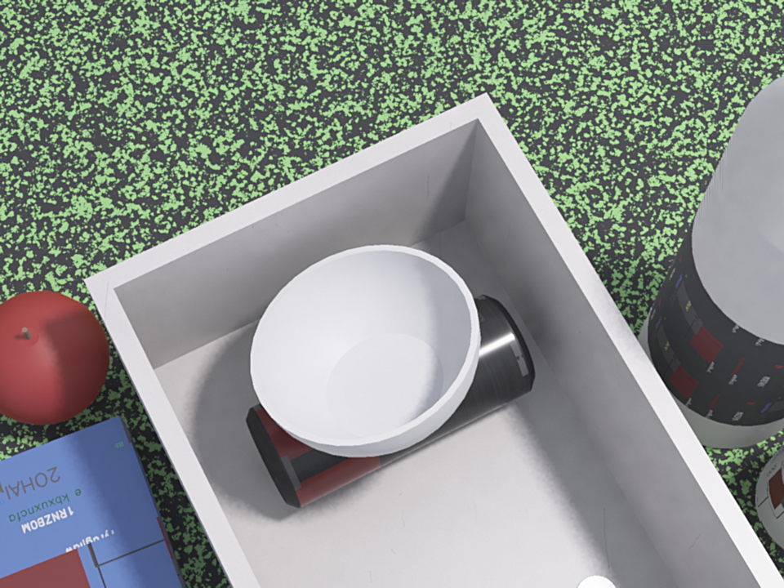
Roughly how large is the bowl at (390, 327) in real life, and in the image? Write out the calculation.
Actual size: about 10.4 cm
Opposite edges: (287, 431), (450, 268)
Size in the image = sqrt((450 - 287)^2 + (431 - 268)^2) = 231 px
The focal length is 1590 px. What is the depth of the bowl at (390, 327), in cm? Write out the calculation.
Distance from the camera = focal length * actual size / size in the image = 1590 * 10.4 / 231 = 71.6 cm
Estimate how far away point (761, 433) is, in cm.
77.4
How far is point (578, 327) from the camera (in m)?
0.726
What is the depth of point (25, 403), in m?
0.750
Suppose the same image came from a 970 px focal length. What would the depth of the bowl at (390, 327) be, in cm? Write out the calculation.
Distance from the camera = focal length * actual size / size in the image = 970 * 10.4 / 231 = 43.7 cm
